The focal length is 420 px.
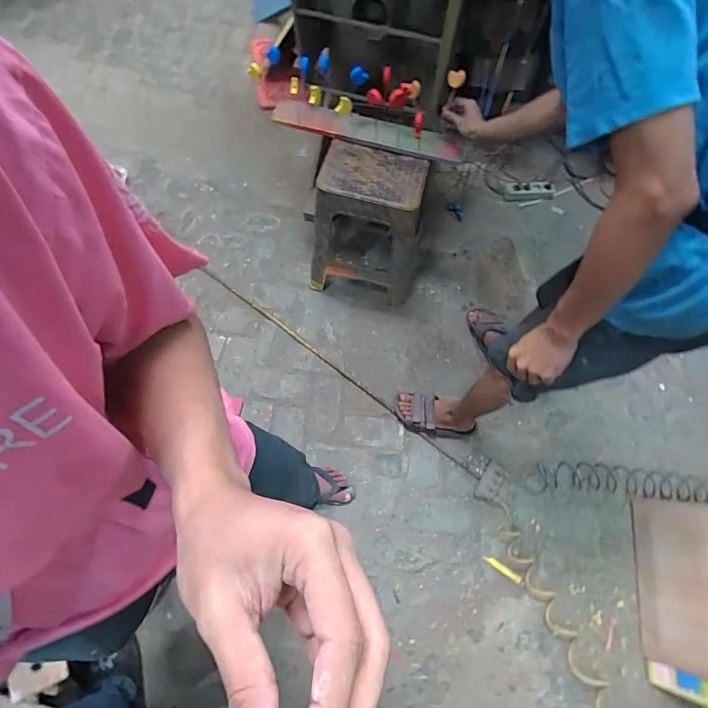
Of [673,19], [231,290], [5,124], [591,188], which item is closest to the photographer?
[5,124]

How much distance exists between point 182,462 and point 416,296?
1.372 meters

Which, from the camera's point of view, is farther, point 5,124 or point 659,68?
point 659,68

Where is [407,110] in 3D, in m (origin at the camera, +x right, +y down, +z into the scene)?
(0.148, -0.674, 1.121)

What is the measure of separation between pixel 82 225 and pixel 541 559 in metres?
1.410

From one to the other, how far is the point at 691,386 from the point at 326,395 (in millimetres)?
1313

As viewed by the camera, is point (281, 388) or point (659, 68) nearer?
point (659, 68)

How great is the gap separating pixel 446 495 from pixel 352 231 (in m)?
1.006

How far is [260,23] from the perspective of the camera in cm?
209.2

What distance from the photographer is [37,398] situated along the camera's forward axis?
218 millimetres

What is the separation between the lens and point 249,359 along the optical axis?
1.443m

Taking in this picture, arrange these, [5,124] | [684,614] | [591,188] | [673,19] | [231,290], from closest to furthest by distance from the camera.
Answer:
[5,124]
[673,19]
[684,614]
[231,290]
[591,188]

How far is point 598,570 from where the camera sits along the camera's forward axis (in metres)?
1.227

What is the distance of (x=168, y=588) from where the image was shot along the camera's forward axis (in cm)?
117.4

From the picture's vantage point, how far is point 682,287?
1.768 ft

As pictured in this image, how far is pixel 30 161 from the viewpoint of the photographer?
18.3 cm

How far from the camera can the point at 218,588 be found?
0.189 m

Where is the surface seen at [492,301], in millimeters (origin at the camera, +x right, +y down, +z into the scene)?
(540, -205, 1593)

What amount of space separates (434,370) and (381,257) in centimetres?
53.8

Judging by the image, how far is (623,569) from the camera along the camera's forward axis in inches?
48.15

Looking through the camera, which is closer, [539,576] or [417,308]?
[539,576]

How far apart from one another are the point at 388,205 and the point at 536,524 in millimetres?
1038

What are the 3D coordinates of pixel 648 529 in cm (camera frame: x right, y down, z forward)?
(87.0, 51.7, 122.1)
